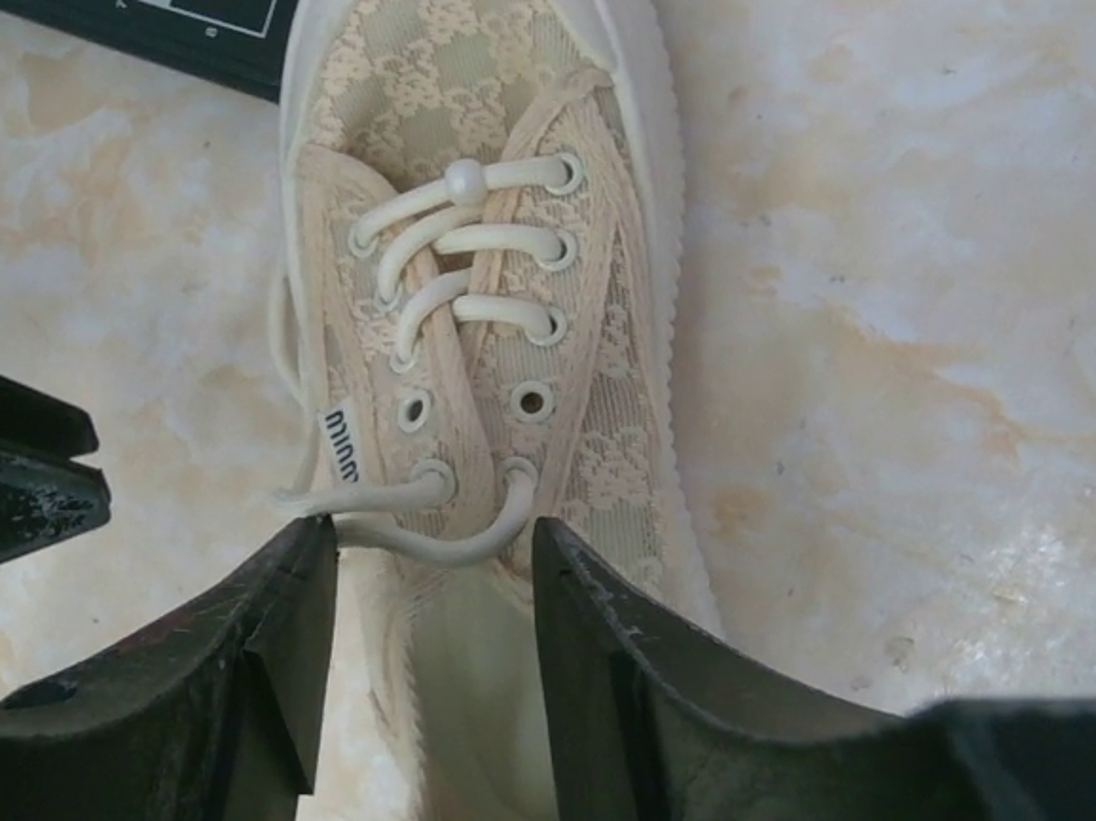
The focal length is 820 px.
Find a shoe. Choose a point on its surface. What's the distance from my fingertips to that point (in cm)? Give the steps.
Where the fingertips would meet: at (428, 534), depth ≈ 14.9 cm
Shoe: at (524, 302), depth ≈ 16.3 cm
Ahead = object depth - fingertip depth = 16.3 - 14.9 = 1.4 cm
Right of the fingertips ≈ 1.9 cm
Down from the fingertips ≈ -4.4 cm
Distance = √(ahead² + right² + down²) = √(1.4² + 1.9² + (-4.4)²) = 5.0 cm
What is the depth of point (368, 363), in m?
0.18
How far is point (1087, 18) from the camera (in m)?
0.17
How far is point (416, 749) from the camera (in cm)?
15.8
